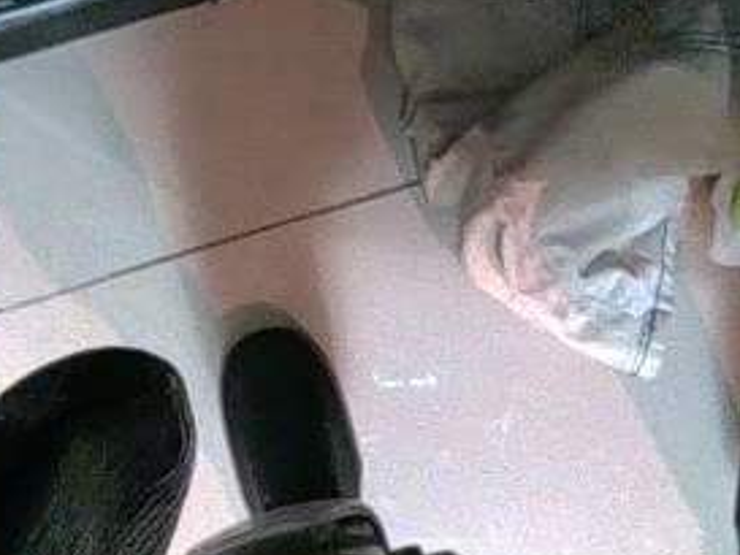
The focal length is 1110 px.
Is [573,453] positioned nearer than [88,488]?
No

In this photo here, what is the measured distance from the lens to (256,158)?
2.046 ft

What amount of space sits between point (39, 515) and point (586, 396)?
0.588m

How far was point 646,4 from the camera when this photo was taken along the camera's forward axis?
56.4 cm

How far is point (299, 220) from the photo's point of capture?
62.6cm

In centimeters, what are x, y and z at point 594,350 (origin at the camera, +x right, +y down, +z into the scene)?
(12.6, 4.1, 60.4)

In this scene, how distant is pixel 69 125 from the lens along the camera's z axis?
2.041 ft

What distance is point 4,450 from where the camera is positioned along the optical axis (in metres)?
0.079

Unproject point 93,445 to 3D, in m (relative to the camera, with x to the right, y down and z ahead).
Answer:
(-0.021, 0.013, 0.084)

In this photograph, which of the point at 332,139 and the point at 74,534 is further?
the point at 332,139

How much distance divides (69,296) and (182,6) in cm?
17.3

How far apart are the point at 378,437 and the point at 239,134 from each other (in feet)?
0.620

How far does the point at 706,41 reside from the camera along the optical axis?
0.503 meters

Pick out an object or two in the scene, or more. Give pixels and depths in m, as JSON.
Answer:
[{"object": "pale denim-like garment", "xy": [657, 47], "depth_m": 0.512}, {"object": "floor tiles", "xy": [359, 288], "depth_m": 0.629}]

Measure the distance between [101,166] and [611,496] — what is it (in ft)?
1.145

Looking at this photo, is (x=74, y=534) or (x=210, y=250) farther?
(x=210, y=250)

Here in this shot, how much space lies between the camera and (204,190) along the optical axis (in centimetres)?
62.4

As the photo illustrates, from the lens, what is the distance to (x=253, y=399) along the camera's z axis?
0.610 meters
